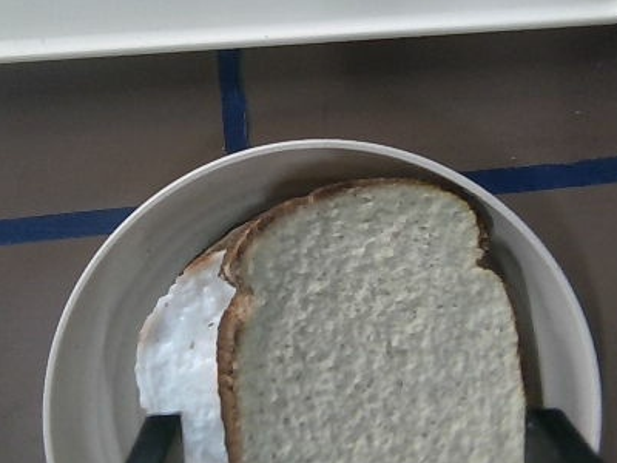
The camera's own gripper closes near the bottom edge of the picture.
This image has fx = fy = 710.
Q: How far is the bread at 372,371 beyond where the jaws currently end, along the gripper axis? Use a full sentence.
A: The forward offset of the bread at 372,371 from the gripper's fingertips along the tool axis is 7.5 cm.
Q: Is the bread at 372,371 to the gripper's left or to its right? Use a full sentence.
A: From the hand's current position, the bread at 372,371 is to the right.
